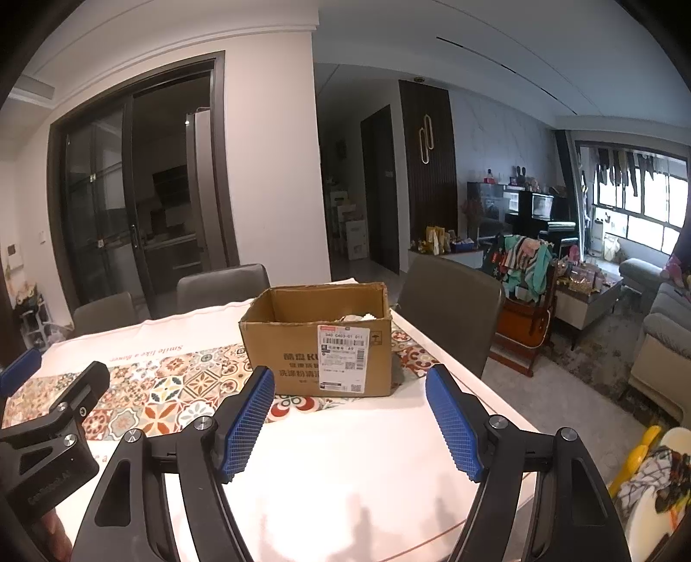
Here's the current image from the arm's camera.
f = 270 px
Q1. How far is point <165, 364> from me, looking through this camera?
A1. roughly 53.2 centimeters

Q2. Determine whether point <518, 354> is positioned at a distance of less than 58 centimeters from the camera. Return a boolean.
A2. false

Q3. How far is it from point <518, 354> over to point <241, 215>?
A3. roughly 192.9 centimeters

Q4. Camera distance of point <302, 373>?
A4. roughly 41.3 centimeters

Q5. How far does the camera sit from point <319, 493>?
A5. roughly 26.6 centimeters

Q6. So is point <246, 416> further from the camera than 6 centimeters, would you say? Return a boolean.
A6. true

